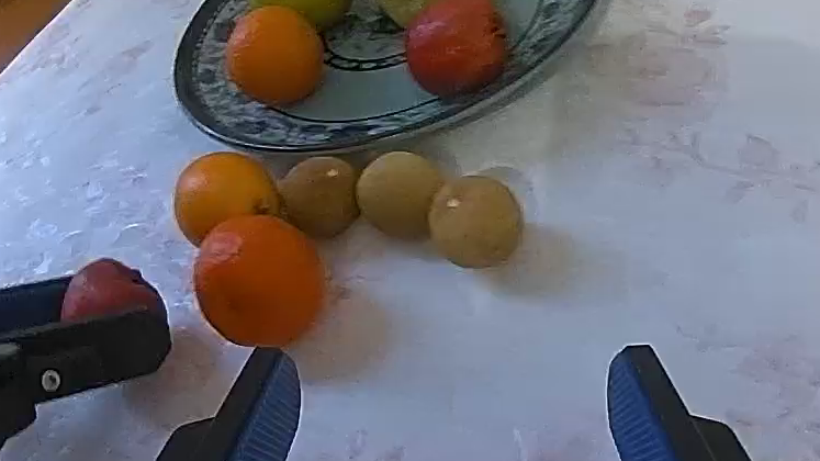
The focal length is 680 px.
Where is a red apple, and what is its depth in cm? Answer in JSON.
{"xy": [458, 45], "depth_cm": 20.2}
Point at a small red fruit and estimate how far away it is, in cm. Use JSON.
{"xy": [104, 289], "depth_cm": 16.6}
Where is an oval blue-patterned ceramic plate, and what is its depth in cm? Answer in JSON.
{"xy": [367, 100], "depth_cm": 23.3}
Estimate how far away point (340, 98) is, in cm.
23.7
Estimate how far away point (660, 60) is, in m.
0.219
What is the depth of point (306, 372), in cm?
17.4
